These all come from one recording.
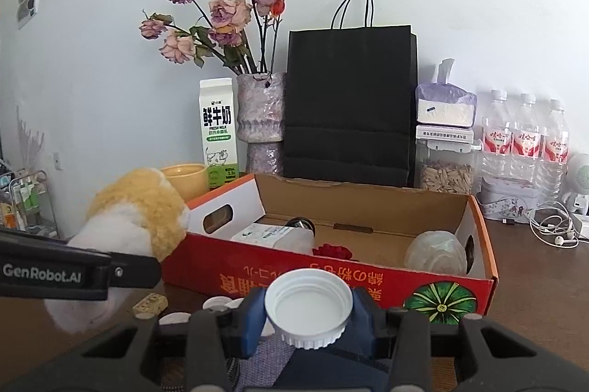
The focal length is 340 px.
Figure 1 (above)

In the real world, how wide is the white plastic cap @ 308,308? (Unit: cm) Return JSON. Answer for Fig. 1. {"result_cm": 3.1}
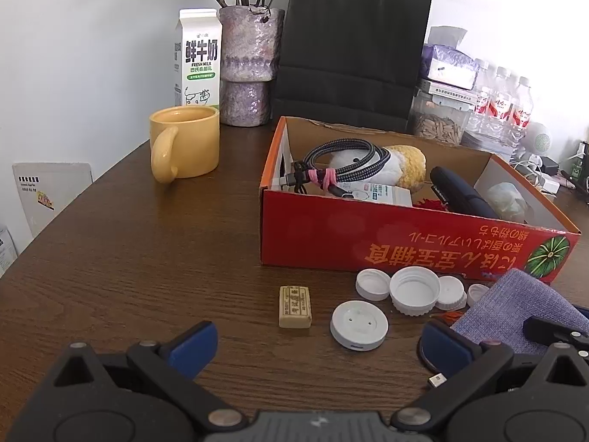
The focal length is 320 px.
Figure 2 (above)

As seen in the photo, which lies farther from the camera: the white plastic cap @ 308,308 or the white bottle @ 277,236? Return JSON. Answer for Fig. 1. {"result": "white bottle"}
